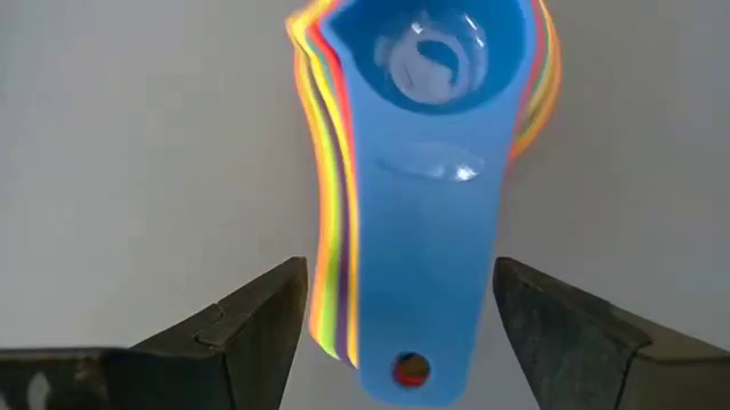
(1) Guess how far the spot at pixel (123, 193) is from the lens.
Solution: 17cm.
(2) Depth reading at the spot at pixel (659, 253)?
Solution: 16cm.
(3) Pick the nearer of the spot at pixel (513, 218) and the spot at pixel (459, 30).
Solution: The spot at pixel (459, 30).
(4) Between the spot at pixel (454, 130) and the spot at pixel (513, 218), what's the distance?
Solution: 8cm.
(5) how far away is the spot at pixel (454, 130) from the camera in this shot
Solution: 9cm.
(6) Depth estimate for the spot at pixel (448, 354), please.
Solution: 10cm.
